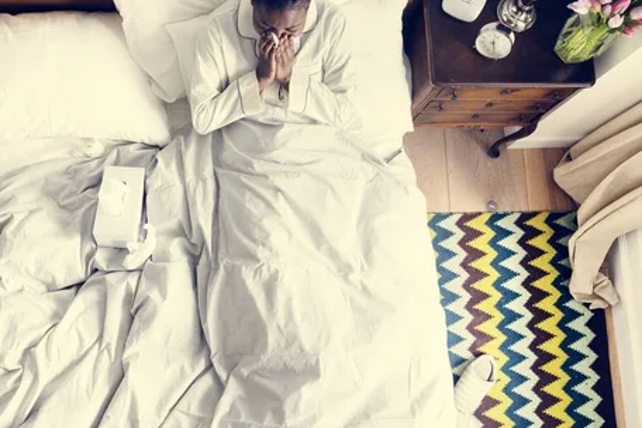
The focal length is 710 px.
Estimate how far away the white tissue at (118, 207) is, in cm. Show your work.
Edges: (122, 166), (115, 248)
True span ≈ 18.1 cm
Apparent span = sqrt((122 - 115)^2 + (248 - 166)^2) = 82 px
Depth = focal length * true span / apparent span = 710 * 18.1 / 82 = 156.7 cm
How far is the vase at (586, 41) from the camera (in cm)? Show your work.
Edges: (602, 19), (562, 61)
True span ≈ 14.0 cm
Apparent span = sqrt((602 - 562)^2 + (61 - 19)^2) = 58 px
Depth = focal length * true span / apparent span = 710 * 14.0 / 58 = 171.4 cm
